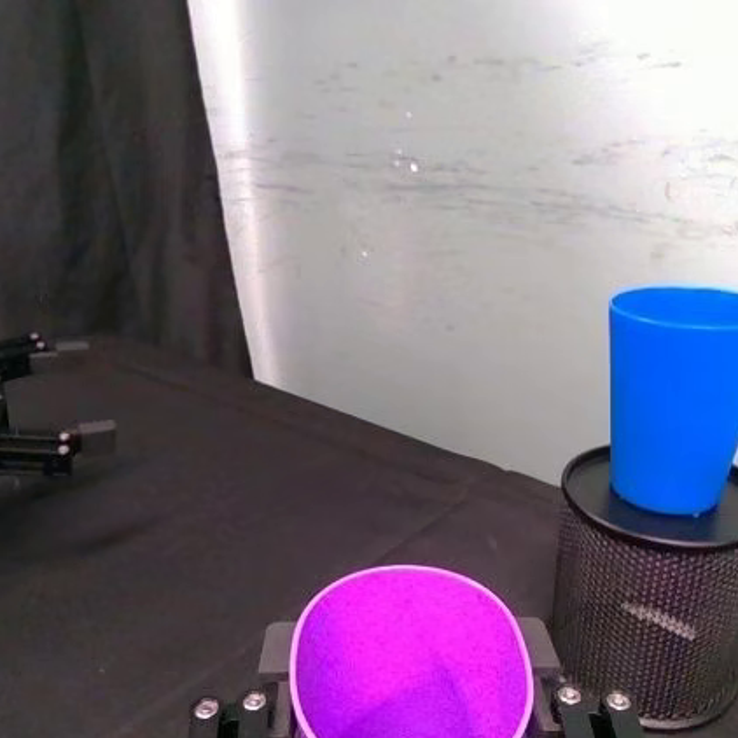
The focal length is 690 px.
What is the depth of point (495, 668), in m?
0.16
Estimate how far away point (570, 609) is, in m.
0.30
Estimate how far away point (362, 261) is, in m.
0.94
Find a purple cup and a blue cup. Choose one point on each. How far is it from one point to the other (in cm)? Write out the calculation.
Purple cup: at (410, 654), depth ≈ 16.6 cm
Blue cup: at (689, 348), depth ≈ 23.9 cm
Difference across the image ≈ 13.2 cm
Depth difference = 23.9 − 16.6 = 7.3 cm
Distance = √(difference across the image² + depth difference²) = √(13.2² + 7.3²) = 15.1 cm
